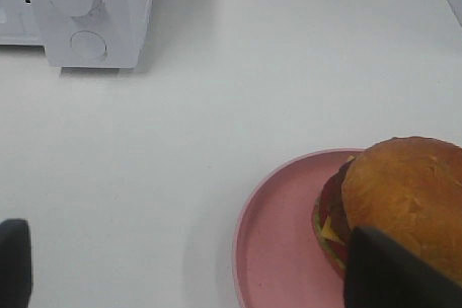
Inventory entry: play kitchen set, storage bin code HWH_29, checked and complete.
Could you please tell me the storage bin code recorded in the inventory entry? The storage bin code is HWH_29.
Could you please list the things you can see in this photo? I can see a burger, a pink plate, a white surface, part of a pale grey object with round features, and dark gripper fingers at the edges.
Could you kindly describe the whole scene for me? A burger with a browned bun sits on a round pink plate at the lower right of a pale, mostly empty surface. Part of a light grey object with round features shows at the top left. Dark, blurry gripper fingers appear at the left edge and at the lower right, in front of the burger.
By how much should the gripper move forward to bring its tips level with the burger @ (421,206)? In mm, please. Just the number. 155
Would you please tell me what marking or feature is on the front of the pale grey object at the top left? A round, circular outline
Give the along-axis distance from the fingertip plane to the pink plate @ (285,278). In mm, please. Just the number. 195
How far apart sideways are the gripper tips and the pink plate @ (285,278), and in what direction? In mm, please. 68 to the right
